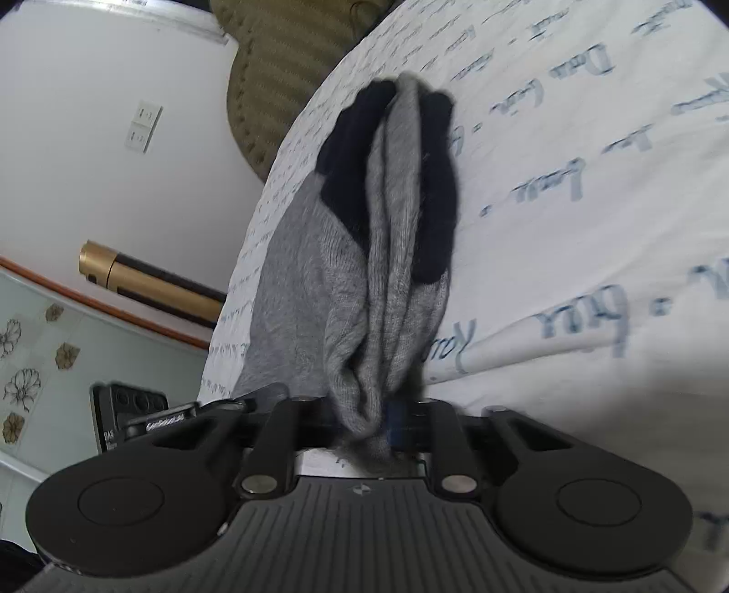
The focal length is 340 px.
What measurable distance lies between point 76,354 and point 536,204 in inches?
55.64

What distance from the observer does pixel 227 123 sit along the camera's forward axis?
0.93 m

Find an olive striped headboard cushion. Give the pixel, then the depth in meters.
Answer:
(282,68), 0.849 meters

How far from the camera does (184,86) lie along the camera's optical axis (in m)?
0.82

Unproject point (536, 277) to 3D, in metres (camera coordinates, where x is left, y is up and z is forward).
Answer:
(-0.057, 0.011, 0.105)

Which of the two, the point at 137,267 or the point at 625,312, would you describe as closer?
the point at 625,312

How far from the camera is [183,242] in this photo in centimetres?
108.3

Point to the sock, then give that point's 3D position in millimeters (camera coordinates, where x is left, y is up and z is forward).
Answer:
[392,255], at (-11, 25, 155)

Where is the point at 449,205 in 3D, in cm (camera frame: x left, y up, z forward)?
(-3.9, 4.9, 15.2)

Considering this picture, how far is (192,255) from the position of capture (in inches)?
43.84

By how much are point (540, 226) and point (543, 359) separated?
47 millimetres

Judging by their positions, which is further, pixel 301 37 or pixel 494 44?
pixel 301 37

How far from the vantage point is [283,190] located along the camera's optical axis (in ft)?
1.87

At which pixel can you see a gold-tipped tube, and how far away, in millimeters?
(136, 278), 895 millimeters

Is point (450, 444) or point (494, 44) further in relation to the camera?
point (494, 44)

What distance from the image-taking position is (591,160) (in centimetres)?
9.1

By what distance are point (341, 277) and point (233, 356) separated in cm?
35.1

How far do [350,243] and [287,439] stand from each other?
11.6 cm

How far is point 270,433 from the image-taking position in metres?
0.08

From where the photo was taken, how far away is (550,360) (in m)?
0.09
